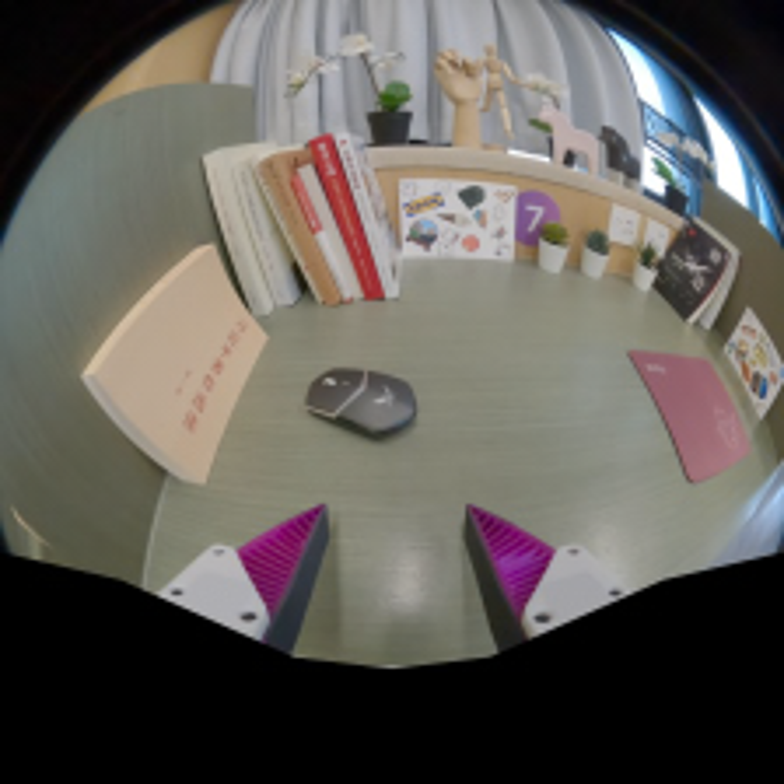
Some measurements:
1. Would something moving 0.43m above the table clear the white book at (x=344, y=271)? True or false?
true
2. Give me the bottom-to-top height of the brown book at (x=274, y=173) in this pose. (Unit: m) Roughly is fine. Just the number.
0.22
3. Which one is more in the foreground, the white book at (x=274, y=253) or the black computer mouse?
black computer mouse
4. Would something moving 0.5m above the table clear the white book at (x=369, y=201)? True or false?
true
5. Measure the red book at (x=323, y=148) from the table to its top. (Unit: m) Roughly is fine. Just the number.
0.23
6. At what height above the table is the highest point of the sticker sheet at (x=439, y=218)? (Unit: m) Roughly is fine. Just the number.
0.14
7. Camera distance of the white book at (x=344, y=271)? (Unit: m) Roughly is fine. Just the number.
0.39
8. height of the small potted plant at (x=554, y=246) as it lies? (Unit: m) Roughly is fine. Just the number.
0.09
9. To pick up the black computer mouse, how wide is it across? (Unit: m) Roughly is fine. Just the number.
0.06
